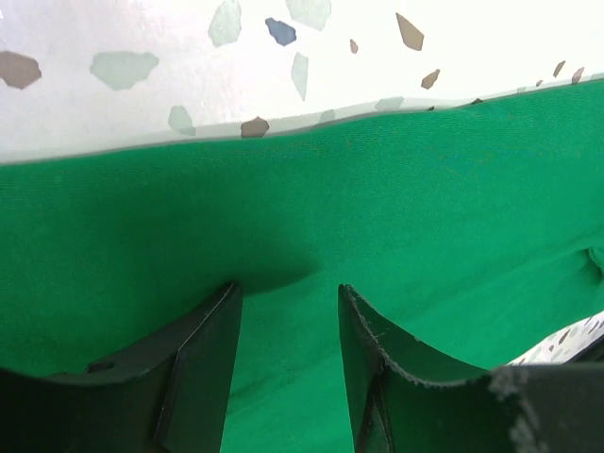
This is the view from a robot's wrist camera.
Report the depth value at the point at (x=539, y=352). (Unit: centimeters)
37.3 centimeters
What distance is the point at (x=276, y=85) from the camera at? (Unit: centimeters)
12.3 centimeters
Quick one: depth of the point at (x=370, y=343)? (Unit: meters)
0.086 meters
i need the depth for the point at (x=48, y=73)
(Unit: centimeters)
9.3 centimeters
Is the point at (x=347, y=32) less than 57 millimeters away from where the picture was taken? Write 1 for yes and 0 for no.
0
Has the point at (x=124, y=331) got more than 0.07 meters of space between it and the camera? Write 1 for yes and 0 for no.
1
